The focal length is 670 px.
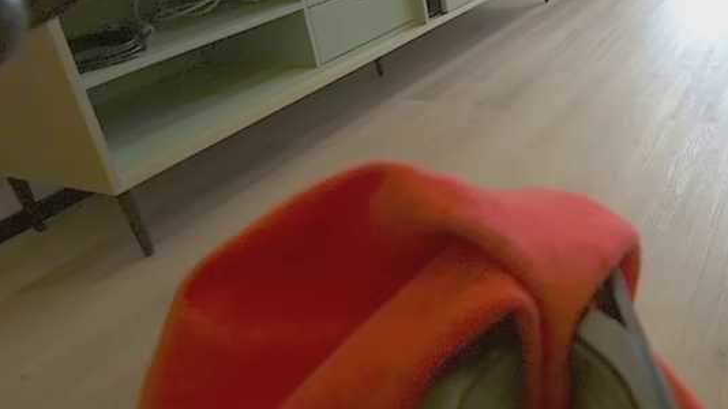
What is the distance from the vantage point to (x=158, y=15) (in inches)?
61.31

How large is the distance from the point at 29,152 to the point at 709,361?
3.900 feet

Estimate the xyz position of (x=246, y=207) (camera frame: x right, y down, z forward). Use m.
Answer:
(-0.231, 0.003, 1.510)

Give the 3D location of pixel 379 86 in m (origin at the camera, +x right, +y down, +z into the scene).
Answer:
(0.045, -0.348, 2.039)

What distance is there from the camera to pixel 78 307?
1314mm

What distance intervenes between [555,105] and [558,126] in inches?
5.10

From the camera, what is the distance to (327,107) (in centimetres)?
196.5

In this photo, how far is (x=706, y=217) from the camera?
109.0 centimetres

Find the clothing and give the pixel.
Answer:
(285, 336)

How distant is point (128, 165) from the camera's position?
51.86 inches

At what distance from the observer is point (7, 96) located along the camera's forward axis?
4.301 feet

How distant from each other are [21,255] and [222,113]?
46.5cm

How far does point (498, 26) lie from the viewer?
241.0 centimetres

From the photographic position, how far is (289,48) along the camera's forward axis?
65.21 inches
